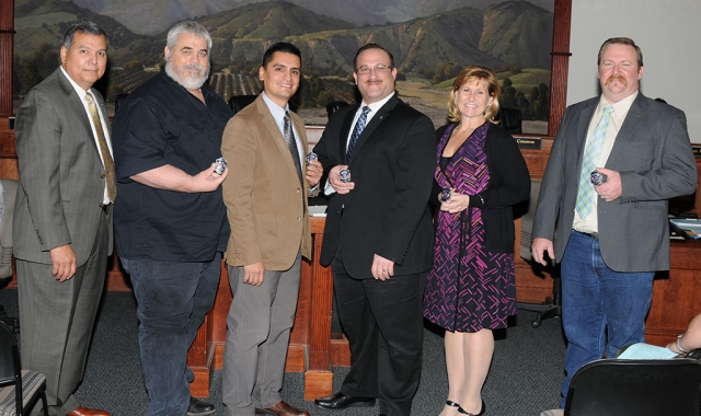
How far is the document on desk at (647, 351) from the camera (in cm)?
236.5
